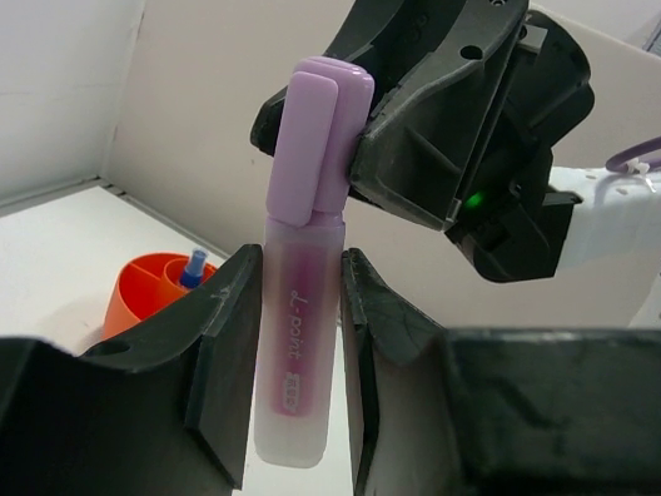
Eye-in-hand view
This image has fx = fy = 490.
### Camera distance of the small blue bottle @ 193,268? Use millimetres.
506

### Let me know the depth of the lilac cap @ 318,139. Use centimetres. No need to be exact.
13

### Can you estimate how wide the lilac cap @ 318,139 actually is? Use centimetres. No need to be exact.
2

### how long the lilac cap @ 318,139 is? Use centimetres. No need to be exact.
5

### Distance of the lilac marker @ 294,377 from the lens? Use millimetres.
145

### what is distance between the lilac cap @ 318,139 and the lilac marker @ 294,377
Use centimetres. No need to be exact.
7

